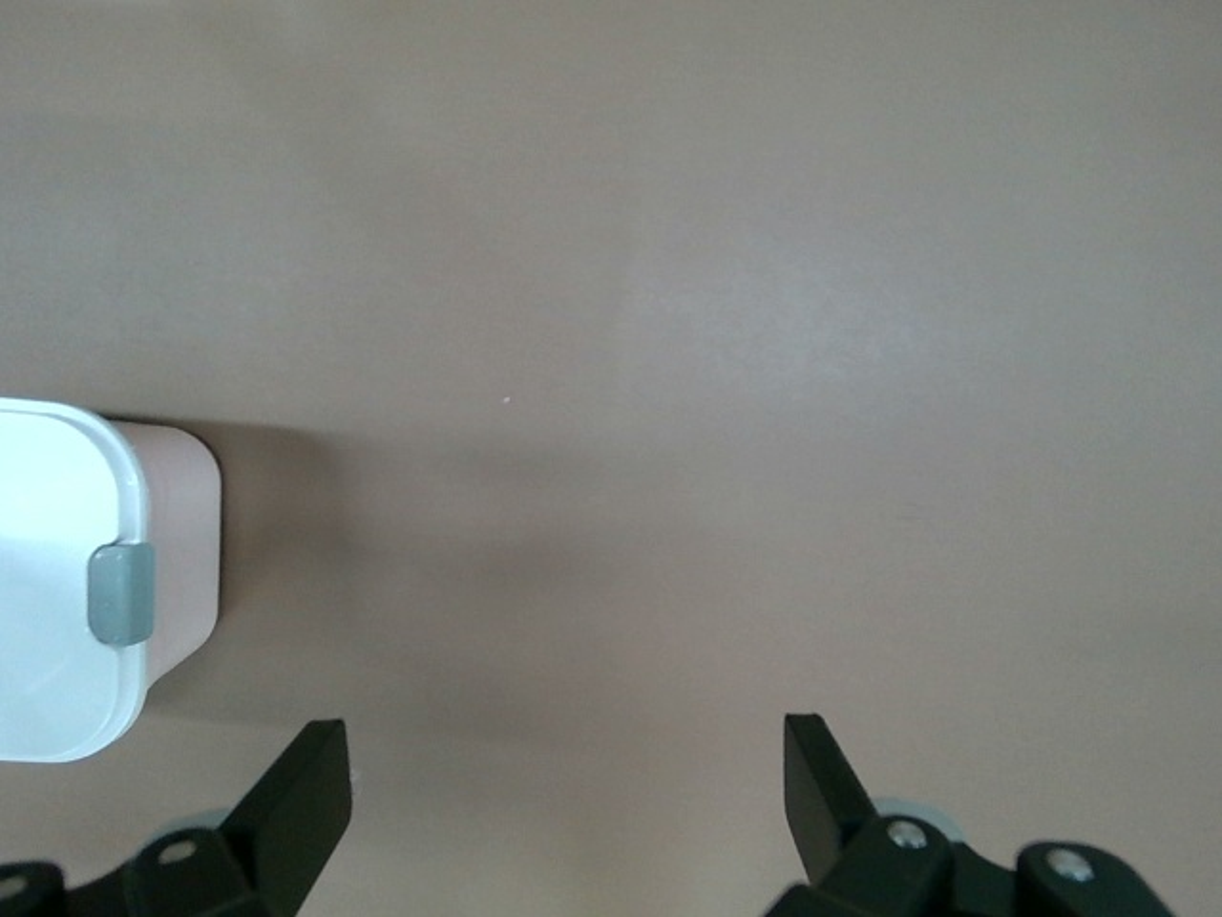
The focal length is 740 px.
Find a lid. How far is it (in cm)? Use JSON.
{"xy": [73, 495], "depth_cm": 46.5}
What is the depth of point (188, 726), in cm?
64.9
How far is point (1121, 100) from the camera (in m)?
0.544
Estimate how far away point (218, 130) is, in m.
0.587
